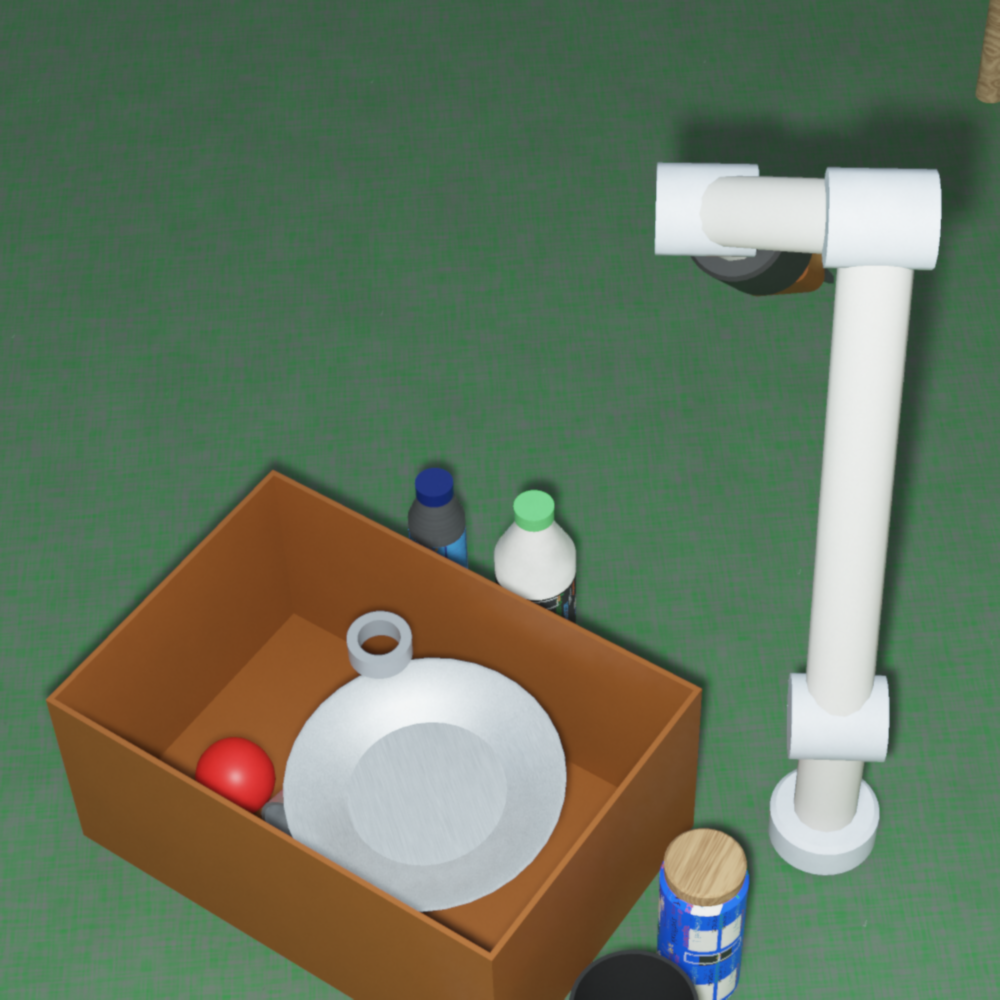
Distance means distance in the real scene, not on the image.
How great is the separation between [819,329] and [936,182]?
2.321 ft

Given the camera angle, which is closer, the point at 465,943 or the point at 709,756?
the point at 465,943

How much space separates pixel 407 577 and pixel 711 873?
0.349 metres

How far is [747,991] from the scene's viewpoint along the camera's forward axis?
1715mm

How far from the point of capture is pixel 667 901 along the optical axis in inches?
63.85

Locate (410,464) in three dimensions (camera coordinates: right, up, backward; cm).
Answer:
(-7.7, 3.0, -206.0)

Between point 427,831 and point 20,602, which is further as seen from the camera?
point 20,602

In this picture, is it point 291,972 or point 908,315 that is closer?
point 908,315

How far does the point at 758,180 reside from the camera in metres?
1.542

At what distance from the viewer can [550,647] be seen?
1755 mm

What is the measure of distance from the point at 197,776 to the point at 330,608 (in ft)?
0.620

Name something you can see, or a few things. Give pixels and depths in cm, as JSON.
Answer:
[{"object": "jar", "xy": [704, 910], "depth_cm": 160.9}, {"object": "plate", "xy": [427, 781], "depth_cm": 173.6}]

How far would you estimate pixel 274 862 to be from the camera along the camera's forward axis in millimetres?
1643

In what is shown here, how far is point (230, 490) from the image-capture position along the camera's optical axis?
204.6cm

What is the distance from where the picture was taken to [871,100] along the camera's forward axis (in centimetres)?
236.5

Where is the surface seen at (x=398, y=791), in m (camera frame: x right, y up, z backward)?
(-0.073, -0.210, -1.733)

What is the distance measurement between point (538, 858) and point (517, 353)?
1.750 feet

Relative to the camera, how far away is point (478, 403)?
2.106 metres
